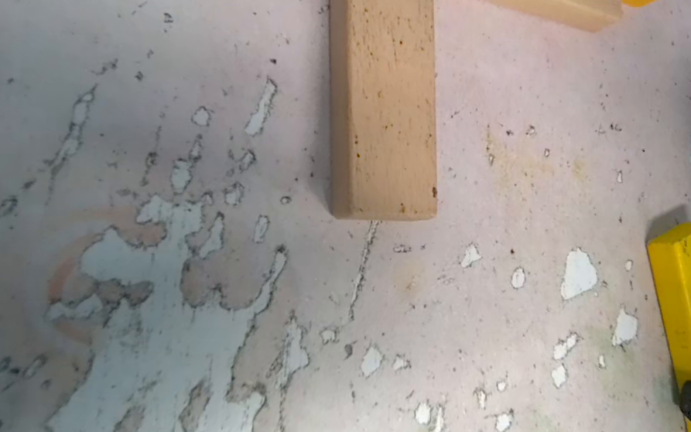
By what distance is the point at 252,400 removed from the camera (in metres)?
0.146

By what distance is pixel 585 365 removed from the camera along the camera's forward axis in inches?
7.60

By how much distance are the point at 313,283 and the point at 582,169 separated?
0.117 m

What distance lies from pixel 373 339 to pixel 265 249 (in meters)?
0.041

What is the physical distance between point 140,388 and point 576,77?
0.587 feet

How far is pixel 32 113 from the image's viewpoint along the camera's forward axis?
130 millimetres

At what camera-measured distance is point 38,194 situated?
5.11 inches

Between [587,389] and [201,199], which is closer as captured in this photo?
[201,199]

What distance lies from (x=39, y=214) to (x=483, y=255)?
0.411 ft

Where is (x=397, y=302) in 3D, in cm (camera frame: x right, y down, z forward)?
(1.7, 2.5, 16.3)

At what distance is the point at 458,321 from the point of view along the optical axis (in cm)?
17.1

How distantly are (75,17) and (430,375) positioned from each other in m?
0.133

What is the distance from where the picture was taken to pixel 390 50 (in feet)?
0.494

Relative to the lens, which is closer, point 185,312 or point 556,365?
point 185,312

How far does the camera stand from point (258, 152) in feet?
0.487

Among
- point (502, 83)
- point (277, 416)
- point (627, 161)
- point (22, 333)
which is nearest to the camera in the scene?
point (22, 333)

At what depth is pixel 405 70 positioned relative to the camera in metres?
0.152

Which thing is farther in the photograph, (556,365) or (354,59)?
(556,365)

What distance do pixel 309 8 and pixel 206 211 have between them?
6.3 cm

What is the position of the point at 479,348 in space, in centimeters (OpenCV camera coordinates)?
(4.7, 4.3, 17.4)

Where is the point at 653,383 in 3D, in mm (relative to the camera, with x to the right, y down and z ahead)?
(134, 68, 208)

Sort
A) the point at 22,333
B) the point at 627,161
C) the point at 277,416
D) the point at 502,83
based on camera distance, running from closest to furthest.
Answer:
the point at 22,333 < the point at 277,416 < the point at 502,83 < the point at 627,161

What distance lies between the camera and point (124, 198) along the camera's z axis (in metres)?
0.136
